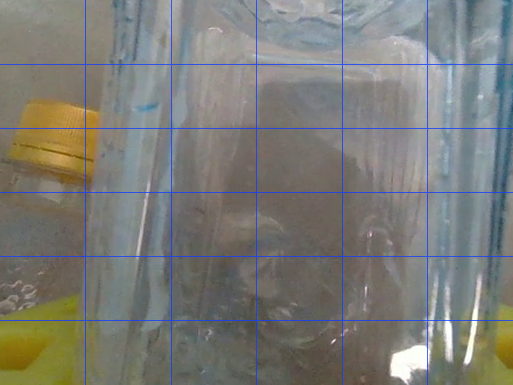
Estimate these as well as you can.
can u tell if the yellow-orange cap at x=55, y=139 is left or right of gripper The answer is left.
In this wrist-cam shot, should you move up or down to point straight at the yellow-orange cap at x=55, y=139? Camera frame says up.
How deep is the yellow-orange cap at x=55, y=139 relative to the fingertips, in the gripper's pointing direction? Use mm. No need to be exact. Roughly 32 millimetres ahead of the tips.
